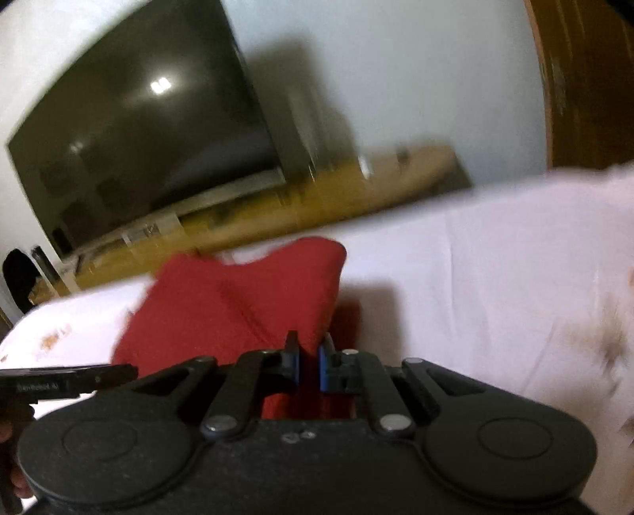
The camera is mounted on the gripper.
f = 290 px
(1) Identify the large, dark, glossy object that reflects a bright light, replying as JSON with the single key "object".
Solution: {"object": "television"}
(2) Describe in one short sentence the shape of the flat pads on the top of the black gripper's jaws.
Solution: They are rounded, with a circular outline marked on each.
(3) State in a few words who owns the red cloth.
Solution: Can't tell from the photo.
(4) I need to know: is pixel (220, 249) over 100 centimeters from the camera? Return a boolean.
Solution: false
